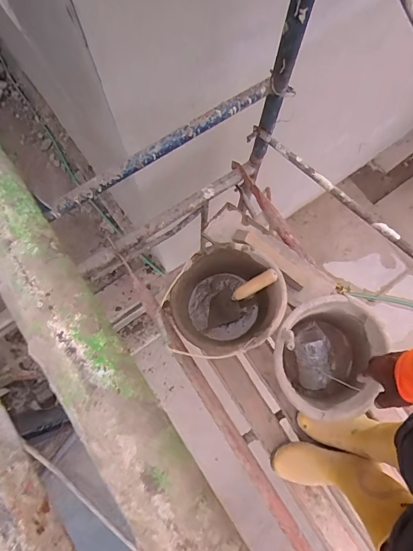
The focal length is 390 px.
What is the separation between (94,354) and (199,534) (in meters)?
0.095

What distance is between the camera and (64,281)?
203 millimetres

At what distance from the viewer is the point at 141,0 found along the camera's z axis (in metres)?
0.959

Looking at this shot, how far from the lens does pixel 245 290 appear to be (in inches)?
38.68

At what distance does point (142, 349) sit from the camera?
9.335ft

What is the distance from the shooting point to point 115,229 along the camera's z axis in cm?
254.5

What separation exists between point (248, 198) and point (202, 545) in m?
1.270

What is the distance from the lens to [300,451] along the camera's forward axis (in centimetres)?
95.5

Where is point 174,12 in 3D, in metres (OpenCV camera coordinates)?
(-0.079, -0.648, 0.950)

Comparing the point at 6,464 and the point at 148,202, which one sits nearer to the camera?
the point at 6,464

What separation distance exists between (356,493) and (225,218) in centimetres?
77.2

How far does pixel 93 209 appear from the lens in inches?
98.34

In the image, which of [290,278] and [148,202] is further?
[148,202]

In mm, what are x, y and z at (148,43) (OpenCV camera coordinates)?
(-158, -633, 1054)

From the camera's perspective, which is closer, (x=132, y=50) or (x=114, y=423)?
(x=114, y=423)

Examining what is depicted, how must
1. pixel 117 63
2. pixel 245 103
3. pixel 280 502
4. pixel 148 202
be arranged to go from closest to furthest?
1. pixel 245 103
2. pixel 280 502
3. pixel 117 63
4. pixel 148 202

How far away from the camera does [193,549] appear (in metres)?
0.171

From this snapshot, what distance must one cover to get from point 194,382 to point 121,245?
46.9cm

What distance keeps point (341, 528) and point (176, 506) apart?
3.460ft

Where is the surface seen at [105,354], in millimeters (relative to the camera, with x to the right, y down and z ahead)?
(-51, 40, 195)

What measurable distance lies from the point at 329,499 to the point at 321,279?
58.4 centimetres

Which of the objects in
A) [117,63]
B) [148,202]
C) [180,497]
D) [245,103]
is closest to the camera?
[180,497]

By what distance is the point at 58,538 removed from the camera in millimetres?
183
